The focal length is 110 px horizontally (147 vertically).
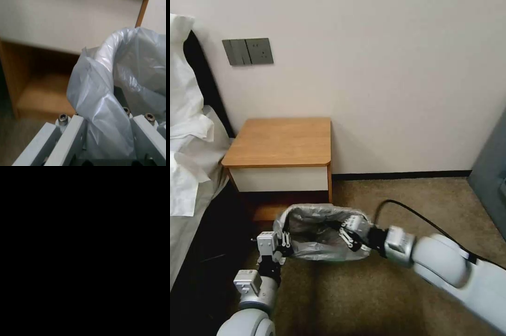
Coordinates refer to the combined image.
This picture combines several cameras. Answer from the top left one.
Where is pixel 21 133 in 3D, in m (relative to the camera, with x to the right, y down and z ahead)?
(-0.246, 0.150, 0.460)

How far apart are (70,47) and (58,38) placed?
4.0 centimetres

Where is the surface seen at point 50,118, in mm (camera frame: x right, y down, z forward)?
(-137, 113, 485)

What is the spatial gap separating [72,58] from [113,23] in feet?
1.354

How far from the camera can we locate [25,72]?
0.505 metres

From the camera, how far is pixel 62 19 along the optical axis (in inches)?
11.67

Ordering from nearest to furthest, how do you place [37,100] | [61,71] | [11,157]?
[11,157] < [37,100] < [61,71]

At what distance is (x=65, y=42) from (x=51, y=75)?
1.001ft

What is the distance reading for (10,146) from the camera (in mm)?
427

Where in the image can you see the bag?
[102, 97]

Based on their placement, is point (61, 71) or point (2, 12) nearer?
point (2, 12)

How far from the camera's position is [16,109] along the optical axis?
465 mm

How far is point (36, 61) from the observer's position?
2.038ft

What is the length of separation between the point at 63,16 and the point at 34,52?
0.356 meters

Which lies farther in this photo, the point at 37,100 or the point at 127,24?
the point at 37,100

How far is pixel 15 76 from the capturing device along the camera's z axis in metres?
0.428

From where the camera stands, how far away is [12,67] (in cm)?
40.1

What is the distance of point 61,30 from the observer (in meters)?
0.311
